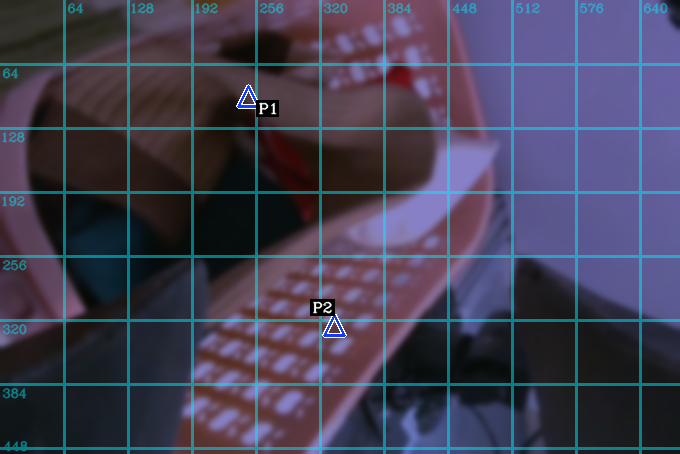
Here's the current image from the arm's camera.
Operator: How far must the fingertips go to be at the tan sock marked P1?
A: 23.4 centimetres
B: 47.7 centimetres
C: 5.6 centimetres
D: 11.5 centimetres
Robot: D
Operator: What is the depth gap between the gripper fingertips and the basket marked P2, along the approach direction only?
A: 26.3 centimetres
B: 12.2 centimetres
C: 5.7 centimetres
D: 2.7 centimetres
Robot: C
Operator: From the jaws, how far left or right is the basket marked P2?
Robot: 1.6 centimetres to the left.
